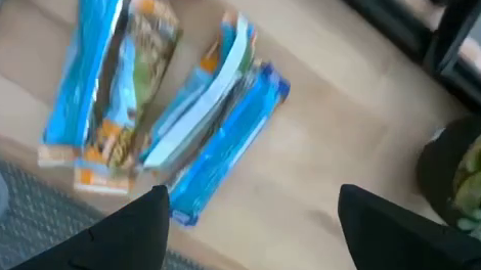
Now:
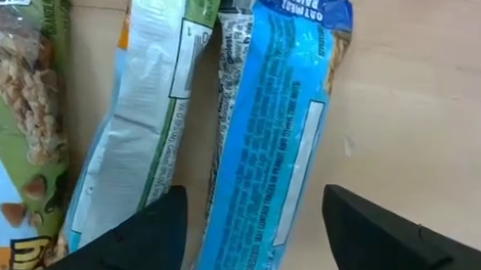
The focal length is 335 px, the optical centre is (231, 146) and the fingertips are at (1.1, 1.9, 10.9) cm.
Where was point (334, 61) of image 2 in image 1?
[277, 104]
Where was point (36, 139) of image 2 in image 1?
[152, 87]
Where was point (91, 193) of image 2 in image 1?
[172, 123]
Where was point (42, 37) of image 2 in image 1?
[170, 46]
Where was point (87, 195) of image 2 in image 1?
[169, 120]
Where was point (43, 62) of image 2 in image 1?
[166, 56]
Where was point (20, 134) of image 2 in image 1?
[148, 83]
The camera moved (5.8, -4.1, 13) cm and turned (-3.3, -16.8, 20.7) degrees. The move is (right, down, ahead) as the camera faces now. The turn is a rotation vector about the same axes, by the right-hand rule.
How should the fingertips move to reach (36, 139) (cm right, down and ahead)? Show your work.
In image 1: (152, 87)
Lens distortion: small
With the camera's turn undone = (152, 87) rotated by (3.3, 16.8, -20.7) degrees = (231, 83)
Parallax in x = 231 - 36 = 195 px
Pixels from centre = 231 - 231 = 0 px
Depth = (focal length · move right - pixels from centre · move ahead) / parallax = (335 · 5.8 - 0 · 13) / 195 = (1943 - 0) / 195 = 1943 / 195 = 10.0 cm
Right of the camera = (x - centre x) · depth / focal length = (36 - 231) · 10.0 / 335 = -5.8 cm
Down from the camera = (y - centre y) · depth / focal length = (139 - 146) · 10.0 / 335 = -0.2 cm
From the fingertips = (right, down, depth) - fingertips = (-5.8, -0.2, 10.0) - (1.1, 1.9, 10.9) = (-6.9, -2.1, -0.9) cm
Between the fingers? no
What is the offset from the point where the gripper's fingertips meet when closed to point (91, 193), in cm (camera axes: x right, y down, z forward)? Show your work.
In image 1: (172, 123)
Lens distortion: small
With the camera's turn undone = (172, 123) rotated by (3.3, 16.8, -20.7) degrees = (261, 109)
Parallax in x = 261 - 91 = 170 px
Pixels from centre = 261 - 231 = 30 px
Depth = (focal length · move right - pixels from centre · move ahead) / parallax = (335 · 5.8 - 30 · 13) / 170 = (1943 - 390) / 170 = 1553 / 170 = 9.1 cm
Right of the camera = (x - centre x) · depth / focal length = (91 - 231) · 9.1 / 335 = -3.8 cm
Down from the camera = (y - centre y) · depth / focal length = (193 - 146) · 9.1 / 335 = 1.3 cm
From the fingertips = (right, down, depth) - fingertips = (-3.8, 1.3, 9.1) - (1.1, 1.9, 10.9) = (-4.9, -0.6, -1.8) cm
Between the fingers? maybe
